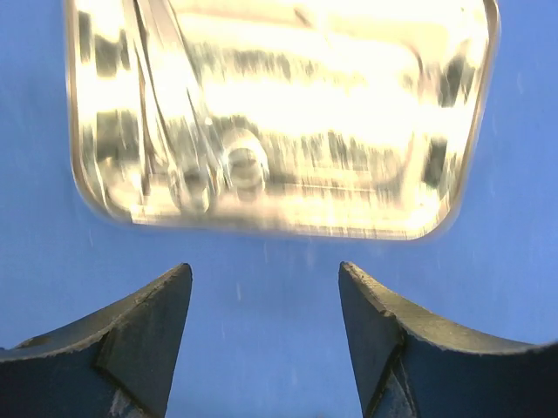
### What depth would a depth sensor at the camera report for pixel x=173, y=41? Measure in inches. Return JSON.
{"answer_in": 7.6}

### Given 13 in, is pixel x=86, y=263 nearer the camera than that? Return JSON.
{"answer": true}

### Pixel x=392, y=113 further away than pixel x=87, y=25? Return JSON.
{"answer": true}

### pixel x=71, y=185 further than 5 in from cam
Return JSON.
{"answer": true}

### Give the depth of pixel x=197, y=260 relative to the camera. Measure in inches. Return JSON.
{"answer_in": 8.9}

### Tell me how far into the scene pixel x=464, y=195 sits, measured from the camera. Measure in inches. Return JSON.
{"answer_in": 9.4}

